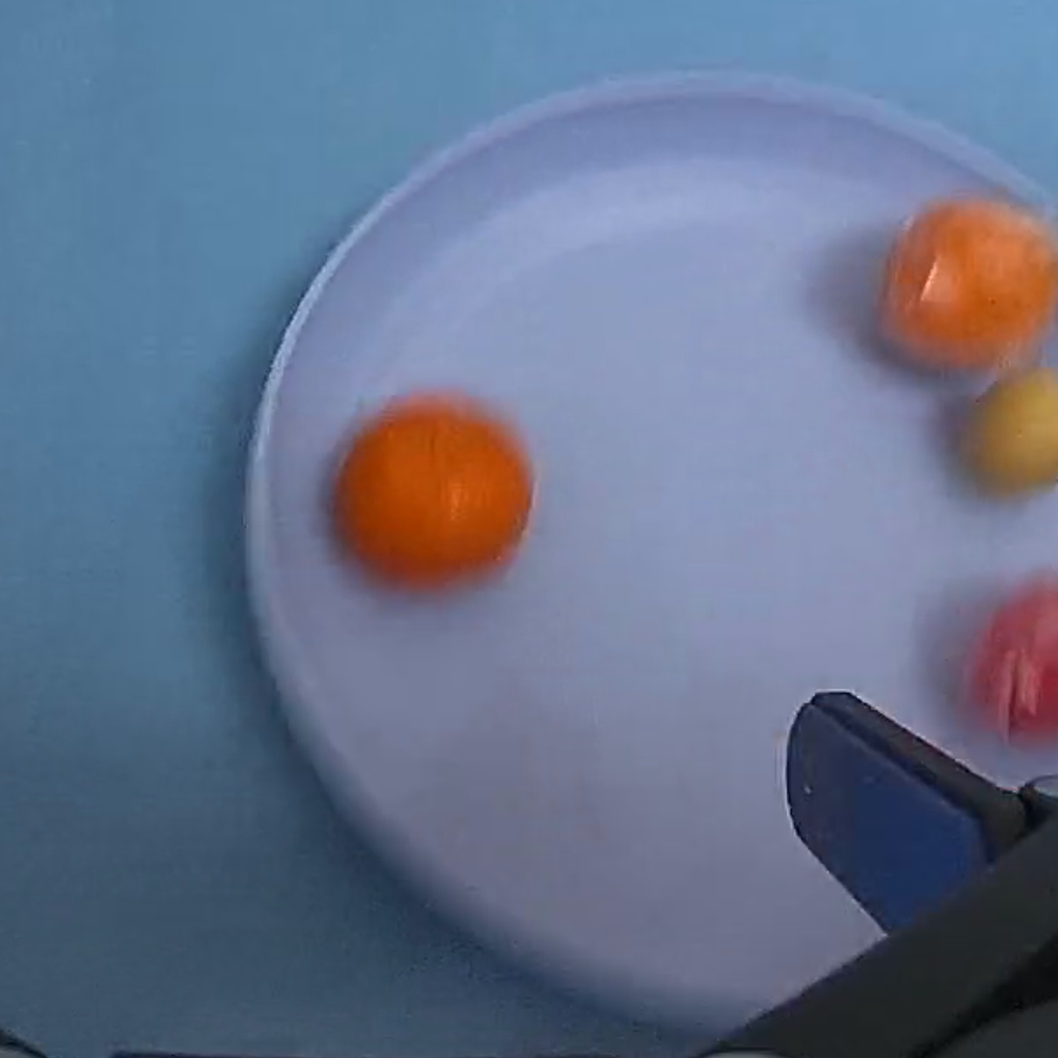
(1) Please give distance of the pale blue plate @ (584, 198) from the small yellow fruit @ (1023, 425). Answer in centimeters.
Solution: 10.8
(2) Edge to edge, how wide is the bare orange in centimeters?
Solution: 3.7
(3) Between the red wrapped fruit @ (1043, 656) and the bare orange @ (432, 492), what's the distance in centimeters?
Solution: 12.0
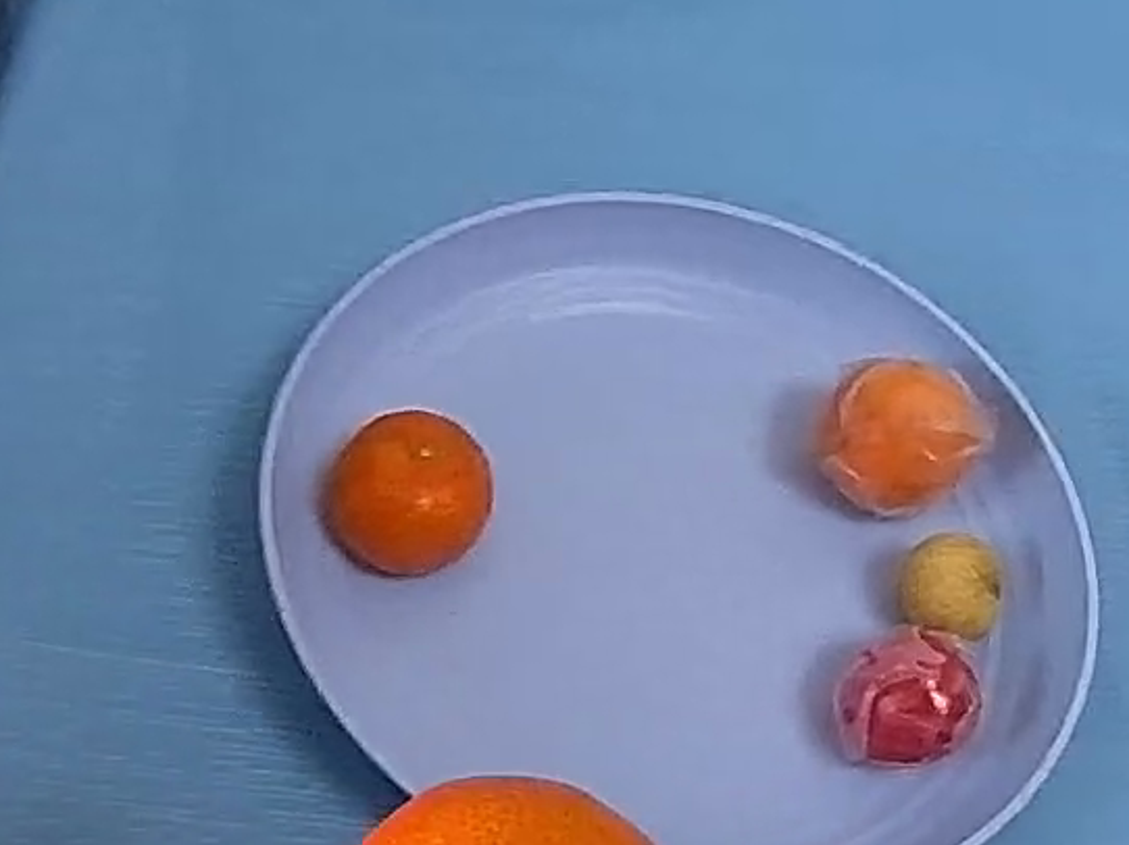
(4) Please give distance of the small yellow fruit @ (950, 585) from the red wrapped fruit @ (909, 700). Answer in centimeters.
Solution: 3.5
(5) Edge to edge, how wide is the wrapped orange fruit @ (902, 440) in centimeters?
Solution: 3.9
(6) Between the wrapped orange fruit @ (902, 440) and the pale blue plate @ (628, 336), what's the distance in centimeters?
Solution: 7.9
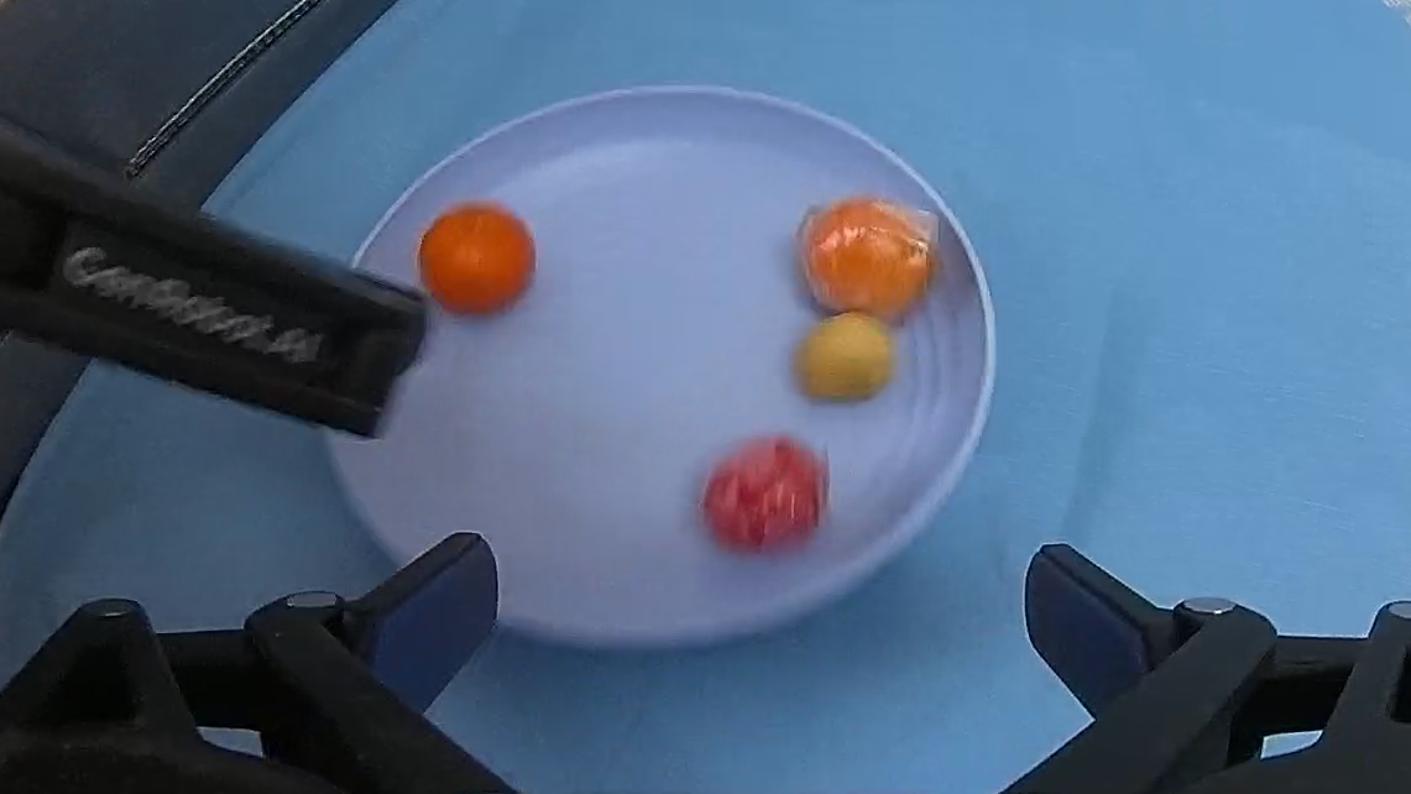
(7) Please give distance of the small yellow fruit @ (844, 354) from the bare orange @ (475, 257). Answer in centimeters.
Solution: 11.7
(8) Edge to edge, how wide is the small yellow fruit @ (844, 354) in centimeters?
Solution: 2.9
(9) Between the pale blue plate @ (646, 150) and the red wrapped fruit @ (763, 491), what's the distance in centimeters?
Solution: 14.6
